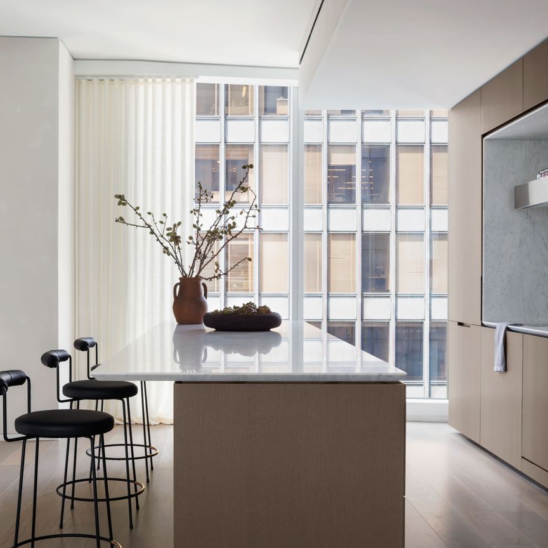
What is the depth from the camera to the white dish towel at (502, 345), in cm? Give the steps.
Edge pixels: (508, 322), (494, 371)
Physical size parallel to the image plane ≈ 30.6 cm
Size in the image = √((508 − 494)² + (371 − 322)²) = 51 px
Focal length ≈ 690 px
Distance from the camera = focal length × physical size / size in the image = 690 × 30.6 / 51 = 414.0 cm
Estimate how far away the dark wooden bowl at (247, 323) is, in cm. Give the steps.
Edge pixels: (203, 322), (281, 322)
Physical size parallel to the image plane ≈ 37.3 cm
Size in the image = 281 − 203 = 78 px
Distance from the camera = focal length × physical size / size in the image = 690 × 37.3 / 78 = 330.0 cm
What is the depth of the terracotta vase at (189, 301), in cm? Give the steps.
Edge pixels: (189, 277), (189, 325)
Physical size parallel to the image plane ≈ 26.0 cm
Size in the image = 325 − 277 = 48 px
Distance from the camera = focal length × physical size / size in the image = 690 × 26.0 / 48 = 373.8 cm
